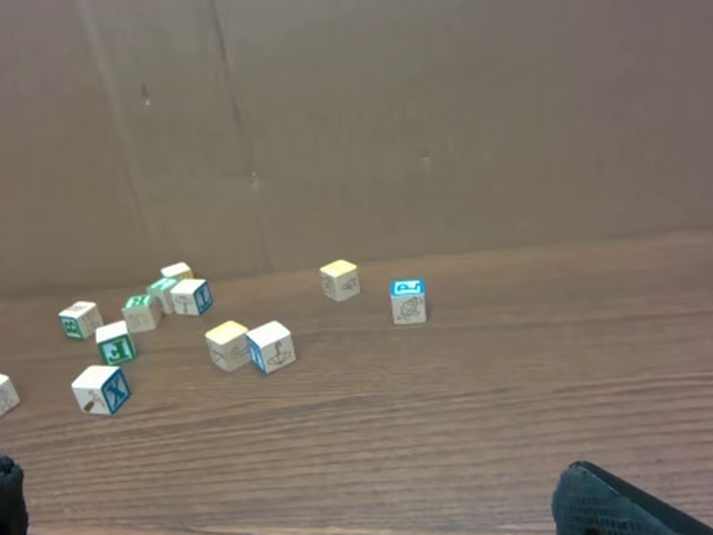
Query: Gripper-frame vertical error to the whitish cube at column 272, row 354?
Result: 16.5 centimetres down.
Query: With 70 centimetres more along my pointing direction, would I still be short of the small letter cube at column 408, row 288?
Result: Nope.
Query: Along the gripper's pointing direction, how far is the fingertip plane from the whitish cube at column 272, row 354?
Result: 31.8 centimetres.
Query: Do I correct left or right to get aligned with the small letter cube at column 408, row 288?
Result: Right.
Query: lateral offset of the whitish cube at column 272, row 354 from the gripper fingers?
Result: 2.8 centimetres to the left.
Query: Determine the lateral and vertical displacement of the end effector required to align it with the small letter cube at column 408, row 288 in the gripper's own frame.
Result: 9.3 centimetres to the right / 12.6 centimetres down.
